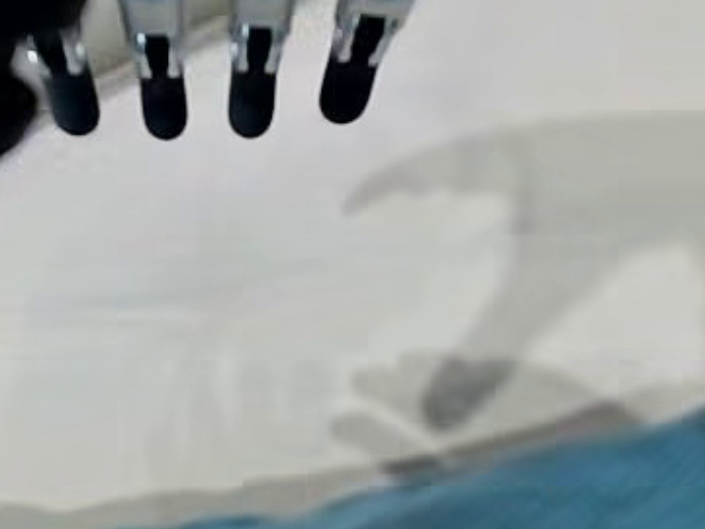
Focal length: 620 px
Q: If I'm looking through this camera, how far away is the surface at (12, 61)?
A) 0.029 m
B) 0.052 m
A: B
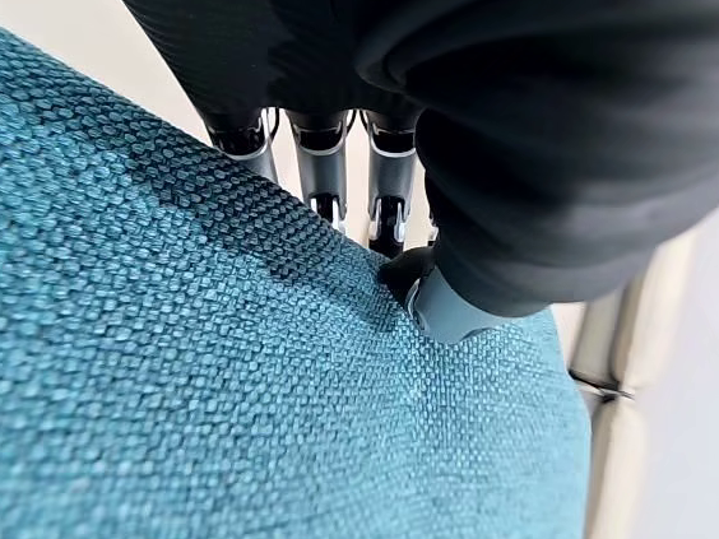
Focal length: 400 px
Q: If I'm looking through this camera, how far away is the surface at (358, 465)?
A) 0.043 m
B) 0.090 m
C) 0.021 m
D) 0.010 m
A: B
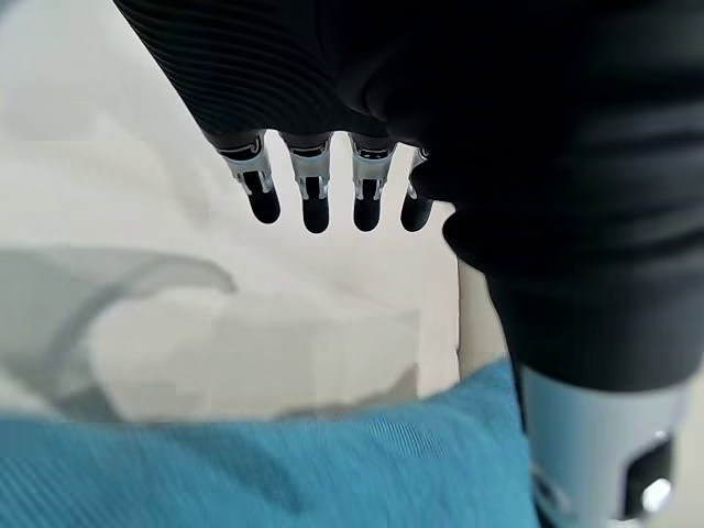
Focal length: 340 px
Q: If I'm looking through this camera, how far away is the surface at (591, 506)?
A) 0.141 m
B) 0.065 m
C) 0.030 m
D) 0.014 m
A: B
